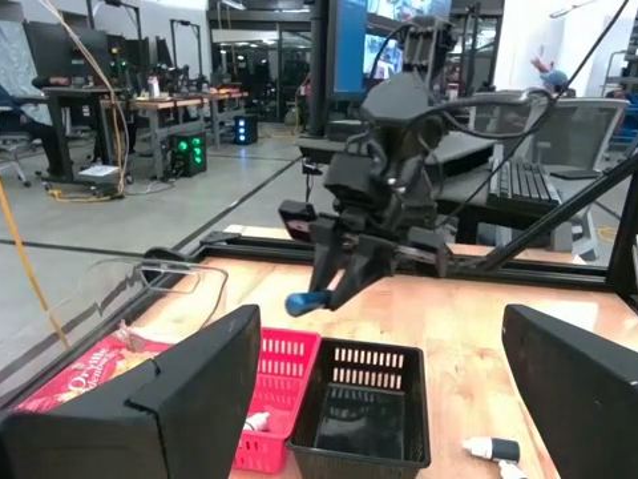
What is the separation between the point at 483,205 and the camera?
0.93 metres

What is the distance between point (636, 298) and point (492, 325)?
0.27 m

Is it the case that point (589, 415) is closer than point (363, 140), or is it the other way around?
point (589, 415)

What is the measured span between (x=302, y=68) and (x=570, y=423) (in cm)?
560.5

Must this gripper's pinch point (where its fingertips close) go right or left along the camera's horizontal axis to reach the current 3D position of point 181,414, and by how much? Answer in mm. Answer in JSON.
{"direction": "left", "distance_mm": 37}

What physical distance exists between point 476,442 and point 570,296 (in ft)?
1.33

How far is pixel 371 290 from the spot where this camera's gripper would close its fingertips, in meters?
0.58

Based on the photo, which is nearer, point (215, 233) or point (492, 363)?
point (492, 363)

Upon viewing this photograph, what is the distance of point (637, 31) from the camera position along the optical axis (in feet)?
13.94

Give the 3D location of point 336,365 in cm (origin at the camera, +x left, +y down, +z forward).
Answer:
(-2.0, 13.7, 46.8)

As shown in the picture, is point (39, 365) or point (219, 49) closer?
point (39, 365)

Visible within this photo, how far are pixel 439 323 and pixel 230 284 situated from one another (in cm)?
33.4

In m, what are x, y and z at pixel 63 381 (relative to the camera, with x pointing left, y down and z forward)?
(0.248, 0.137, 0.425)

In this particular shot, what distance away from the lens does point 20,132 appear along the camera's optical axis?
12.832 ft

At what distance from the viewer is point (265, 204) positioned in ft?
12.34

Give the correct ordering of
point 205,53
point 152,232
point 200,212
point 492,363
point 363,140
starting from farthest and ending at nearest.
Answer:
point 205,53
point 200,212
point 152,232
point 492,363
point 363,140

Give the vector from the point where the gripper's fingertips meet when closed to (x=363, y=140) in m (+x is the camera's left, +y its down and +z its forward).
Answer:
(-0.029, -0.119, 0.319)

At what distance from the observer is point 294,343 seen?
1.542 ft

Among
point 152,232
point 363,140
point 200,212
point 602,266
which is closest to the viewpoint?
point 363,140

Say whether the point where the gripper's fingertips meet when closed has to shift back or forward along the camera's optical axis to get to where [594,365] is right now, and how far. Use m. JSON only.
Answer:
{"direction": "back", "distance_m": 0.038}

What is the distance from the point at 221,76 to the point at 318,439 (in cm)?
547.0

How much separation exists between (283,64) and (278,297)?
511.9 cm

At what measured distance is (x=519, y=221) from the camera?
0.90m

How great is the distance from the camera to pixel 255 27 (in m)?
5.19

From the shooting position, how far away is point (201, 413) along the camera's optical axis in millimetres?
73

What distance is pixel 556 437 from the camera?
0.08m

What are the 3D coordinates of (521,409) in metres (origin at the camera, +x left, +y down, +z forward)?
(-0.214, 0.179, 0.439)
